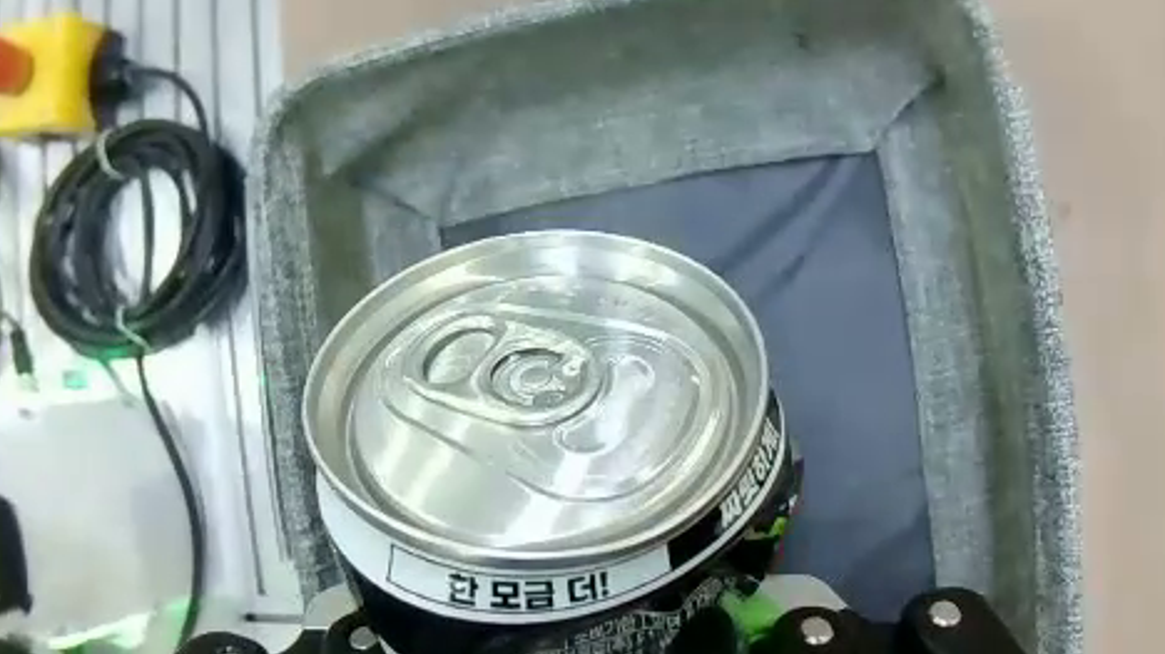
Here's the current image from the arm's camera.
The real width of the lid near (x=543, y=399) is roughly 5.7 cm.
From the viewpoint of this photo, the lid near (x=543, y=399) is 10.8 cm away.
